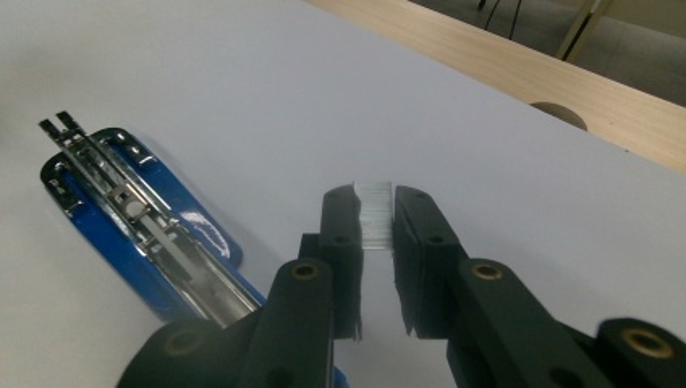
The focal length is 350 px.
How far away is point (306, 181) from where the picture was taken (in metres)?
0.216

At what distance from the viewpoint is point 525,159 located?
0.224 metres

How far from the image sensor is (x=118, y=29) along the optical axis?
0.315m

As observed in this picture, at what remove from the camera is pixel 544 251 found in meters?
0.188

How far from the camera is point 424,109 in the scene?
0.251 m

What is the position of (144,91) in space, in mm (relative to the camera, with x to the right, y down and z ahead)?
(-151, -78, 266)

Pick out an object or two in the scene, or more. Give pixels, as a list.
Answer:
- round cut-out (558, 113)

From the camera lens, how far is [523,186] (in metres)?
0.212

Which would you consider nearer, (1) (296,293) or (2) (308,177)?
(1) (296,293)

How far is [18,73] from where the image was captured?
0.280 m

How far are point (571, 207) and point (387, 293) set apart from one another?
122mm

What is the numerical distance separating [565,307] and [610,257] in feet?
0.139

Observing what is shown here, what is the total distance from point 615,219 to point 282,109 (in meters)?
0.220

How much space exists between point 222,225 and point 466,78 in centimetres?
20.7

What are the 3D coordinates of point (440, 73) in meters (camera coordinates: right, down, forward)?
(0.076, -0.093, 0.273)

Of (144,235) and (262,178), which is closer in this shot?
(144,235)

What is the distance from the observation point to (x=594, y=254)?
18.7 centimetres

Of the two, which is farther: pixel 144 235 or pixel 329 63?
pixel 329 63
